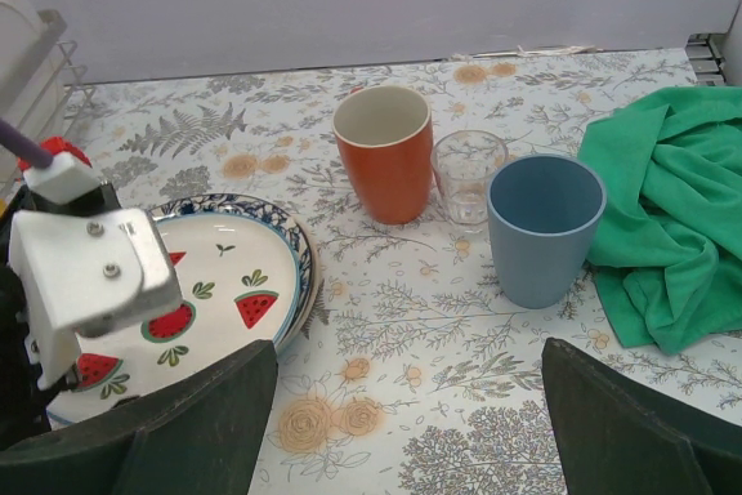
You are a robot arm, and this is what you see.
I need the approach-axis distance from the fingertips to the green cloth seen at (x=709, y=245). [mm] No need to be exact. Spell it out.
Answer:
One hundred fifty-three millimetres.
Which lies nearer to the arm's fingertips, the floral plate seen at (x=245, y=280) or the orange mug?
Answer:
The floral plate.
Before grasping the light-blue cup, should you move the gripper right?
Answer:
Yes.
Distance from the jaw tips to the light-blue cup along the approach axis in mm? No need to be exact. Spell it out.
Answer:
Two hundred thirteen millimetres.
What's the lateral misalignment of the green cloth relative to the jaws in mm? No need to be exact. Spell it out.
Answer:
Right: one hundred ninety-six millimetres.
